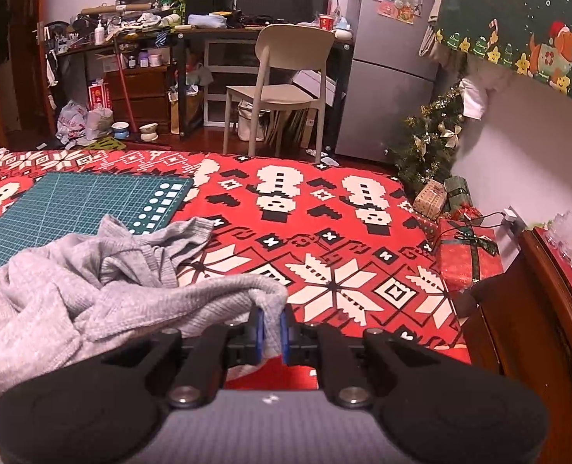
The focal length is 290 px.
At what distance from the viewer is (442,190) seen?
3.728 feet

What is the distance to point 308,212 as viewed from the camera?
353 mm

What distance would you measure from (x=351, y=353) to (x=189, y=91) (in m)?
1.860

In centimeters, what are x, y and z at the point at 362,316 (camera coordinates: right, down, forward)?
(6.8, 7.3, 23.9)

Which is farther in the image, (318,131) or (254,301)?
(318,131)

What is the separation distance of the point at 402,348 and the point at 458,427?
0.044 meters

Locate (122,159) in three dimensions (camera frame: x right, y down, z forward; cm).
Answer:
(-28.0, -12.8, 43.0)

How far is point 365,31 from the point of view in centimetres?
119.5

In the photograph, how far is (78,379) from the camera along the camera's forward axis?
4.8 cm

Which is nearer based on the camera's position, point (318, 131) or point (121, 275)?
point (121, 275)

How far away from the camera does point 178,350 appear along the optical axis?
0.080 metres

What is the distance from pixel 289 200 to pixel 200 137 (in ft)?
5.235

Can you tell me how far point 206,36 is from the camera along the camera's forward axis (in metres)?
1.427

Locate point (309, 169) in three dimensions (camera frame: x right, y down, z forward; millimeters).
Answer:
(37, -99, 445)

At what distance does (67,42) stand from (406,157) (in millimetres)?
2535

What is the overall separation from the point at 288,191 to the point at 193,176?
0.139m

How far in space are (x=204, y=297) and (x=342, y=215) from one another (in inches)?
9.80

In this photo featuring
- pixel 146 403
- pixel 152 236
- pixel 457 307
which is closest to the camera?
pixel 146 403

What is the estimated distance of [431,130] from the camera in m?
1.252

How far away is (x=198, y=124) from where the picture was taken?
6.061ft

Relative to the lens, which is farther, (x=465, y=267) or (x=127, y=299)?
(x=465, y=267)

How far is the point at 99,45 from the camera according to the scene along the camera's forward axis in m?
1.360

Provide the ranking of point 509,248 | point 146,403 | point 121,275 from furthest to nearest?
point 509,248, point 121,275, point 146,403
